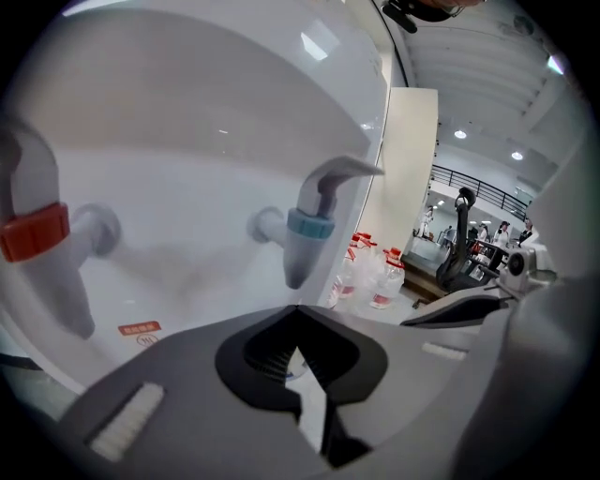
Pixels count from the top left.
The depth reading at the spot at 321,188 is 0.08m.
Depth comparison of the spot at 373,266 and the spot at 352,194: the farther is the spot at 373,266.
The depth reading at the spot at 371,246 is 0.89m.
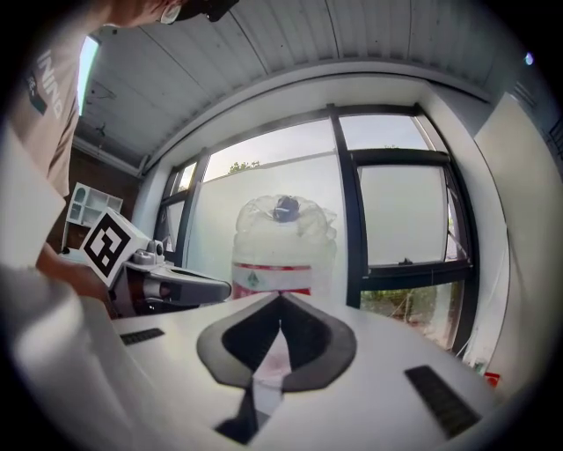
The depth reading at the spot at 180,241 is 1.26m.
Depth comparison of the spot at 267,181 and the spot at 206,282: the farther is the spot at 267,181.
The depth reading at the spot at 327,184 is 0.92m.
